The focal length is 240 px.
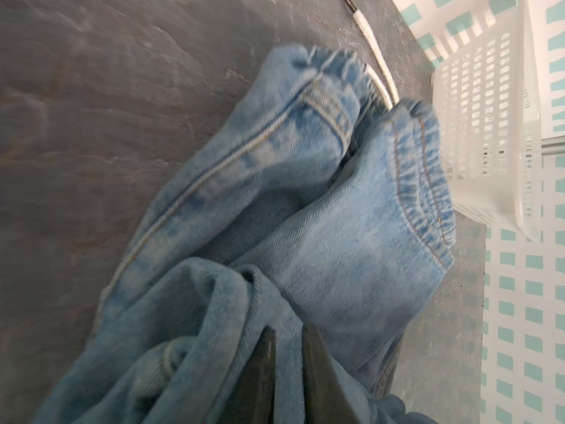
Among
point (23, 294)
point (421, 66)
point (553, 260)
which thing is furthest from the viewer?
point (553, 260)

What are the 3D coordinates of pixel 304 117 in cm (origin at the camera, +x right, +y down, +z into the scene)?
(1.2, -4.5, 11.9)

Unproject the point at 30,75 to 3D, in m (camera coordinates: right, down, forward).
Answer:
(-0.112, -0.057, 0.106)

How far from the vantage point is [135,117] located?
0.425ft

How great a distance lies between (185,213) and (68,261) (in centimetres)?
5.8

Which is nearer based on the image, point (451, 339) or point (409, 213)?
point (409, 213)

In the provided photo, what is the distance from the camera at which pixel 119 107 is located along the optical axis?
4.94 inches

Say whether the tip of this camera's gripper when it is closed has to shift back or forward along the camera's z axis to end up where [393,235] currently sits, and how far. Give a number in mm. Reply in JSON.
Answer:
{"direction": "forward", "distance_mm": 69}

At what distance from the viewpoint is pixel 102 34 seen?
0.122 meters

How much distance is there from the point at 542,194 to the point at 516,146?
481 millimetres

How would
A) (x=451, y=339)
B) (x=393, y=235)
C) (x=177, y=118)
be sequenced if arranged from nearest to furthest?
(x=177, y=118), (x=393, y=235), (x=451, y=339)

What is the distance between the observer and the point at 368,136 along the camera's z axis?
5.74 inches

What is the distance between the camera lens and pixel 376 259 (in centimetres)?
16.3

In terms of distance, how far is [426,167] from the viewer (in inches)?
6.68

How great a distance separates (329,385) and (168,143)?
0.445 feet

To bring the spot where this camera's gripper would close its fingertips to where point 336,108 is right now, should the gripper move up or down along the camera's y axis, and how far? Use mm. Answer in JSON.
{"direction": "up", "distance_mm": 99}

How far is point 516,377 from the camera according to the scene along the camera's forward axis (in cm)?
55.4

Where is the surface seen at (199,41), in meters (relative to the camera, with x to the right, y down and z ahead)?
(-0.054, -0.104, 0.153)

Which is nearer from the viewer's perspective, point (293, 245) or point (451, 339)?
point (293, 245)

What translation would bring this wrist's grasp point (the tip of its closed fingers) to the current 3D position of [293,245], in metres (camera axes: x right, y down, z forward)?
(0.004, -0.031, 0.037)

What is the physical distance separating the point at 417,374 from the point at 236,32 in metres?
0.451

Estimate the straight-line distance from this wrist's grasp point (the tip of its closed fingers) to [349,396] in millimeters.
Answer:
40

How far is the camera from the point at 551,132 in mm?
534

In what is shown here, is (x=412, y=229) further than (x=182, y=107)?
Yes

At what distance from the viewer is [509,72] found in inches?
12.54

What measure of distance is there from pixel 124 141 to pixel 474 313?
0.747 metres

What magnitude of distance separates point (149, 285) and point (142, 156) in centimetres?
6.6
